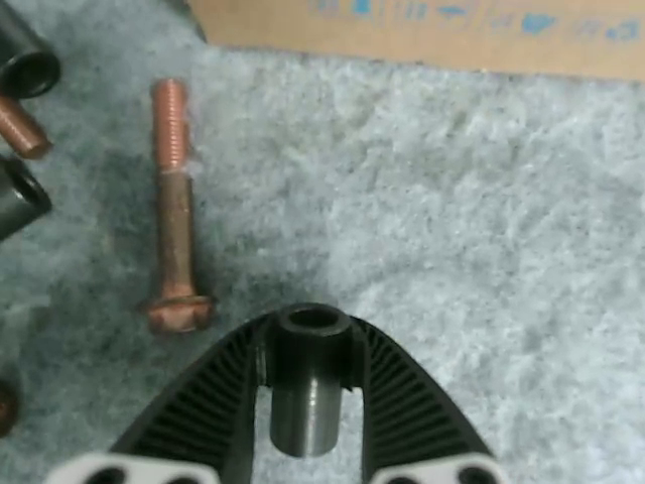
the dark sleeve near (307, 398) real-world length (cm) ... 3.6
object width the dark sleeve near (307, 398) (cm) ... 2.0
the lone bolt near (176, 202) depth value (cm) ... 12.9
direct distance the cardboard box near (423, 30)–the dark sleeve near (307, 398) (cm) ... 9.9
